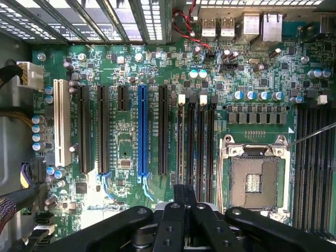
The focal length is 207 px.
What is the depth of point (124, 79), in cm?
21.3
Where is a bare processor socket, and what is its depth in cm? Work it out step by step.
Position in the image: (256, 181)
Edge pixels: (227, 173), (289, 174)
Span in pixels = sqrt((289 - 227)^2 + (174 - 173)^2) = 62 px
Physical span: about 6.6 cm
Depth = focal length * physical span / span in pixels = 207 * 6.6 / 62 = 22.0 cm
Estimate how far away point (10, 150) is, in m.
0.193
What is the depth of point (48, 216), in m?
0.216
